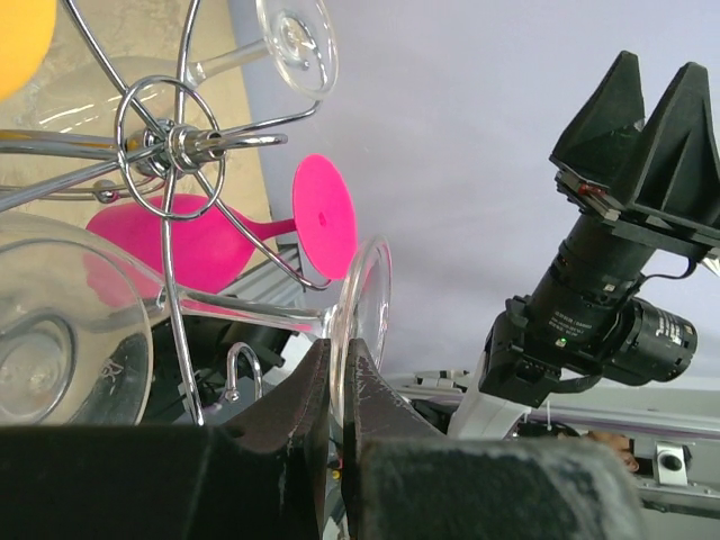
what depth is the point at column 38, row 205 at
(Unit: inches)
~16.4 inches
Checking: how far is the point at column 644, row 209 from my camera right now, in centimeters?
~26.0 centimeters
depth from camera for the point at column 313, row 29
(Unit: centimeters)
~24.7 centimeters
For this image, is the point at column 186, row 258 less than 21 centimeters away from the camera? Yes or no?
No
